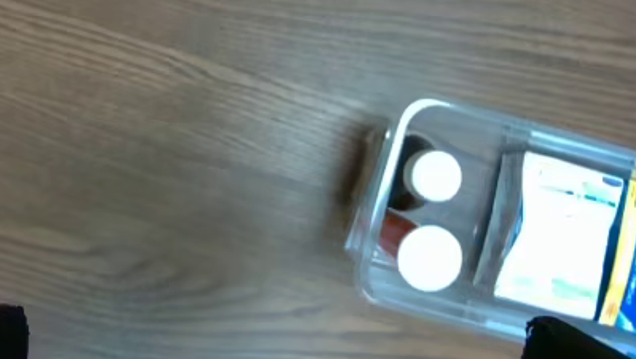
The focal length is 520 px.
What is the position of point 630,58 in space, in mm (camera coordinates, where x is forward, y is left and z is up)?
(450, -261, 102)

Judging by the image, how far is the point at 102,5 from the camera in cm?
37.9

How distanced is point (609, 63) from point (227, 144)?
326mm

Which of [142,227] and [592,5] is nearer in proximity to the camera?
[142,227]

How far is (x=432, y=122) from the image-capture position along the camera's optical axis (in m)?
0.426

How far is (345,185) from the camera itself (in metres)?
0.417

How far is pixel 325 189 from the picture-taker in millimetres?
415

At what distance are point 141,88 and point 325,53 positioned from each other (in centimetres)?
14.7

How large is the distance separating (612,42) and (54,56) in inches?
17.85

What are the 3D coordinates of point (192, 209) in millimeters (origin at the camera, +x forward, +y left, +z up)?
(399, 99, -24)

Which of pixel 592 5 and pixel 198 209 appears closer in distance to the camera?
pixel 198 209

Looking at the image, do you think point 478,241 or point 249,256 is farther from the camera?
point 478,241

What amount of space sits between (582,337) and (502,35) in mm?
389

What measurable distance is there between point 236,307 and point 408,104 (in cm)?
21.1

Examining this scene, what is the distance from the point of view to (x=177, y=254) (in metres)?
0.400

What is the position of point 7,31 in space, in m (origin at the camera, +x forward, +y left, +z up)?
(0.369, 0.237, 0.113)

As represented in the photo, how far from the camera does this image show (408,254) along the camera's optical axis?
28.4cm

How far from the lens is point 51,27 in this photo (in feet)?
1.227

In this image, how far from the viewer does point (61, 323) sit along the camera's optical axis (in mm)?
389

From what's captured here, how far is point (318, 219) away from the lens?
41.5 centimetres

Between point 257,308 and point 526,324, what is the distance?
224mm
